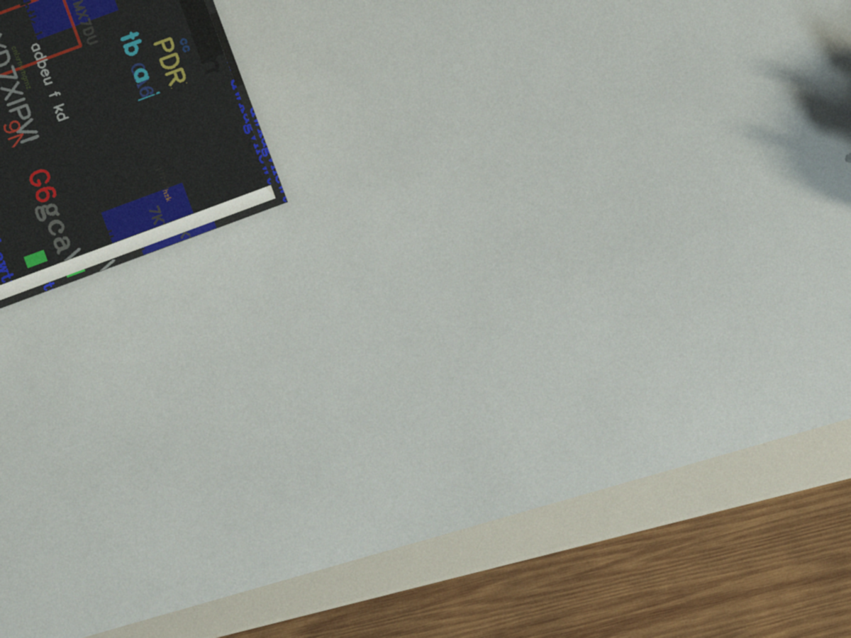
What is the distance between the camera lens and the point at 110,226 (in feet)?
1.040

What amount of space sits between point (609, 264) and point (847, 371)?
0.169 feet

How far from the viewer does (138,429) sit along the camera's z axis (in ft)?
1.156

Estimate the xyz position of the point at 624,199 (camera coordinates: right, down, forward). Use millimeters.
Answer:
(39, -24, 353)

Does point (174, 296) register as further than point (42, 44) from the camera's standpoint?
Yes

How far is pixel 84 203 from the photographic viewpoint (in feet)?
1.041

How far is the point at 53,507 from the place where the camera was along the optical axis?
35.2 centimetres

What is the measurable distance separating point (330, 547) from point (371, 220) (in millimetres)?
65

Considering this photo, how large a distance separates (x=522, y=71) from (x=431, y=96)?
0.019 m

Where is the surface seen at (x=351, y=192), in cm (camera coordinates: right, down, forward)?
(-1.5, -2.5, 35.3)

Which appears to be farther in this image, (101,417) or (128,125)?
(101,417)

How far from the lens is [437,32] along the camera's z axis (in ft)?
1.162

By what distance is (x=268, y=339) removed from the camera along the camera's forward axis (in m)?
0.353

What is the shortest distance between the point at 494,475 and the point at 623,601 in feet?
4.756

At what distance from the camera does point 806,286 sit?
0.353 metres

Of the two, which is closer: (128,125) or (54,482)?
(128,125)

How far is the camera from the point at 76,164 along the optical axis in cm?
31.7

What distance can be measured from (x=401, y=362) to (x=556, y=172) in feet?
0.159

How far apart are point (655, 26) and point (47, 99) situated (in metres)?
0.120

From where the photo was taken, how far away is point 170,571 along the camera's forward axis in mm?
352

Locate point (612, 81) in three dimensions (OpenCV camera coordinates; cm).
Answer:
(3.7, -4.7, 35.4)
